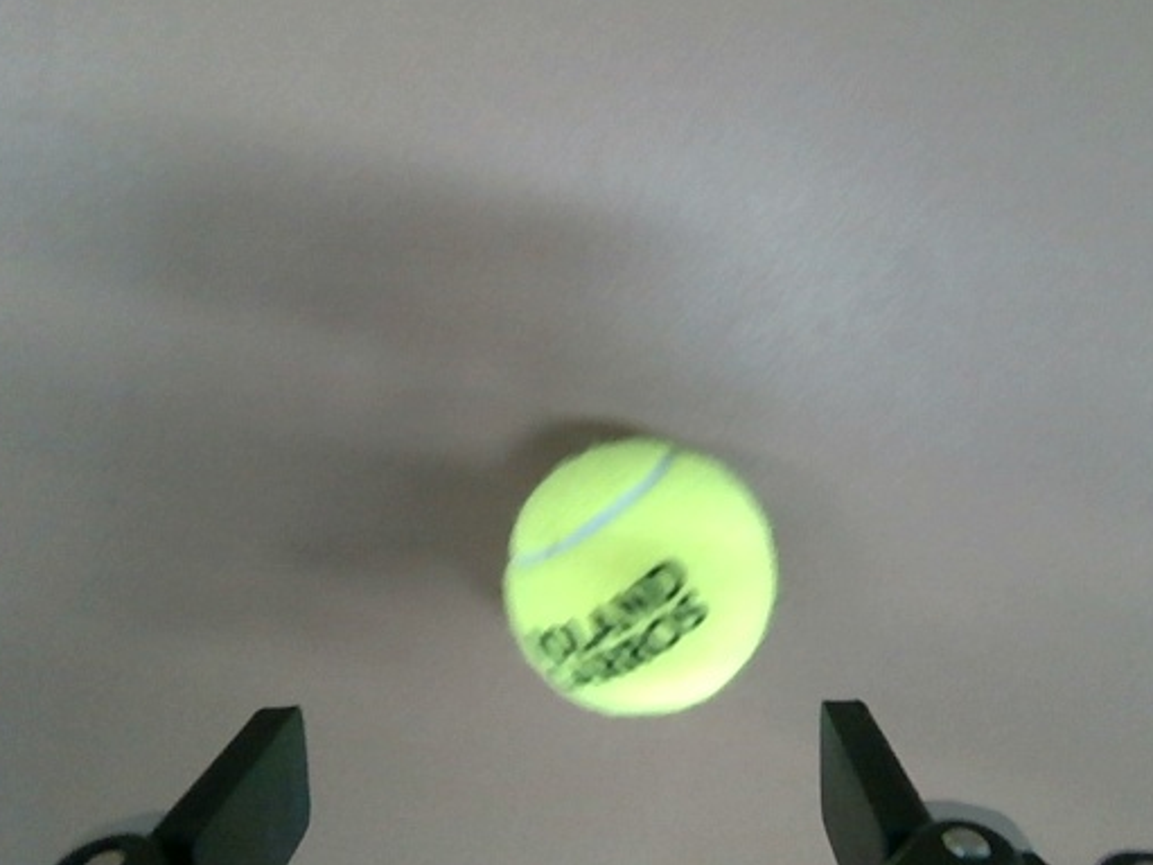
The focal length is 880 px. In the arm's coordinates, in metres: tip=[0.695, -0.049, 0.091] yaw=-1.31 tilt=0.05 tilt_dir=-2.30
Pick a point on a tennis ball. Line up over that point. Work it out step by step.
Tennis ball: at (644, 554)
Spot straight below the gripper: (568, 641)
Error right in the image ≈ 0.017 m
Error up in the image ≈ 0.020 m
Image right, in the arm's axes = (cos(yaw), sin(yaw)) = (cos(-1.31), sin(-1.31)) = (0.258, -0.966)
Image up, in the arm's axes = (-sin(yaw), cos(yaw)) = (0.966, 0.258)
Move = error right × image right + error up × image up = 0.017 × (0.258, -0.966) + 0.020 × (0.966, 0.258) = (0.024, -0.011) m
Target = tip + move = (0.695, -0.049) + (0.024, -0.011) = (0.719, -0.060) m
Length of the move = √(0.024² + (-0.011)²) = 0.026 m
Lined up before moving (within 0.02 m)? 0.026 ≥ 0.02, so no
